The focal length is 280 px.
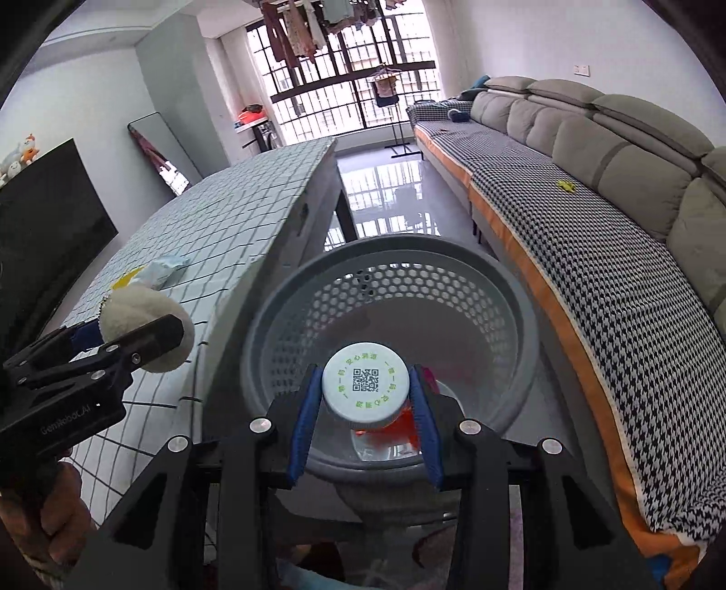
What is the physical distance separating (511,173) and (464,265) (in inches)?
39.57

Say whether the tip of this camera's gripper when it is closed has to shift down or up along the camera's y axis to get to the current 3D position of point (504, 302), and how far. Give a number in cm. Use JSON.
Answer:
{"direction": "up", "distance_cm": 4.3}

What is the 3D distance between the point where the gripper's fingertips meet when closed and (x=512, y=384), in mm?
102

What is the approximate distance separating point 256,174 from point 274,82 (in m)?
3.461

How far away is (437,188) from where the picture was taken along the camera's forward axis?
6.720 feet

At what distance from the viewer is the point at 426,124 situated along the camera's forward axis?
2.043 metres

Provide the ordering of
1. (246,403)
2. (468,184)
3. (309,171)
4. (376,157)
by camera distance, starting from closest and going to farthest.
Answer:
1. (246,403)
2. (309,171)
3. (468,184)
4. (376,157)

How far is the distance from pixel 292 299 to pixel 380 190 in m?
2.170

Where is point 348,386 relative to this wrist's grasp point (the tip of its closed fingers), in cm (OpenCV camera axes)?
(-0.8, -0.4, -1.7)

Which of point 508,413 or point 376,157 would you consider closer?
point 508,413

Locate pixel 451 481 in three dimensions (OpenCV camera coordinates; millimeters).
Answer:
(23, 45, 60)

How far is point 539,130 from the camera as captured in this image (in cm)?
113.9

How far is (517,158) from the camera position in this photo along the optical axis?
1.133 m

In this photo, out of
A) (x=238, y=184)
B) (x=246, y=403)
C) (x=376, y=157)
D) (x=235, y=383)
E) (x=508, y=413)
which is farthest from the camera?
(x=376, y=157)

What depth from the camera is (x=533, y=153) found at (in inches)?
46.67

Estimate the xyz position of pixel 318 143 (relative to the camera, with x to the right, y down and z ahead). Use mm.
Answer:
(-153, -548, 794)

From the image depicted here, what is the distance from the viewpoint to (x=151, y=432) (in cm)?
16.3

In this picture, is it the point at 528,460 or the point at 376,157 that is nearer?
the point at 528,460

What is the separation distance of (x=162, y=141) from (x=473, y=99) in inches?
115.33

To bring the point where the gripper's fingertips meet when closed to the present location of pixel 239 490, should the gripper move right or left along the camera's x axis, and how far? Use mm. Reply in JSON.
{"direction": "left", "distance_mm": 30}

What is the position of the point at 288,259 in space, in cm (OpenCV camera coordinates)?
(-11.0, -7.1, 38.4)

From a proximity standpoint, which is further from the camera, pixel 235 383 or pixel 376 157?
pixel 376 157

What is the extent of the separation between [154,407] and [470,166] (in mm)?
1367

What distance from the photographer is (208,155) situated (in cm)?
189.3

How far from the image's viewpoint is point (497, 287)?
0.242m

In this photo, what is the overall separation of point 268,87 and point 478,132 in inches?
115.56

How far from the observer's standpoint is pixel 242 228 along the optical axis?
39.0 centimetres
